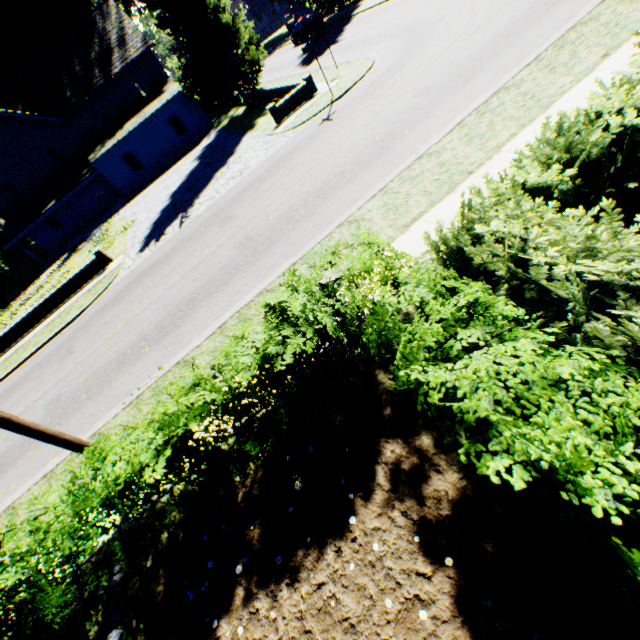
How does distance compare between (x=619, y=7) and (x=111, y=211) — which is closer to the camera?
(x=619, y=7)

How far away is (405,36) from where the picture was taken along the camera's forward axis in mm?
16000

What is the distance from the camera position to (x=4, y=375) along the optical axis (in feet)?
47.5

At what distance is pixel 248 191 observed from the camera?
44.3 ft

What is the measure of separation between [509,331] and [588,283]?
1100 mm

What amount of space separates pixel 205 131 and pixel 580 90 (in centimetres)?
2981

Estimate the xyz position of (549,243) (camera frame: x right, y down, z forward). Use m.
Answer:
(2.52, -0.84, 3.52)

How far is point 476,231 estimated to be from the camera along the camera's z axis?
4.39 meters

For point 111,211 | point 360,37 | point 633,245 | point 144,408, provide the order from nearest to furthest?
1. point 633,245
2. point 144,408
3. point 360,37
4. point 111,211

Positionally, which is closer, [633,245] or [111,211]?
[633,245]

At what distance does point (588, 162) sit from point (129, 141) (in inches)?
1273

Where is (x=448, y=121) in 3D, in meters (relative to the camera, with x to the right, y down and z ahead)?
(3.56, -5.50, 8.86)

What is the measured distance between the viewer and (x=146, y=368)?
8.82m

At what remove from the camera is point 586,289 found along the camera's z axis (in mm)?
3252

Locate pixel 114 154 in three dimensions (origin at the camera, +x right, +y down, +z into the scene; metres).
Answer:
(-17.21, -13.86, 26.80)

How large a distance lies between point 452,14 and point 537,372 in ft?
62.4

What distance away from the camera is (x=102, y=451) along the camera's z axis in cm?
468

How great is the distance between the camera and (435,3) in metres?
17.0

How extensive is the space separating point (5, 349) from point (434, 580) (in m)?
22.5

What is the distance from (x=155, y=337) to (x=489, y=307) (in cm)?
935

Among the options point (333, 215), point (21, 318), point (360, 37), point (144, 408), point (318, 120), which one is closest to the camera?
point (144, 408)

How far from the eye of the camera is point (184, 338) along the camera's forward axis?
8789mm
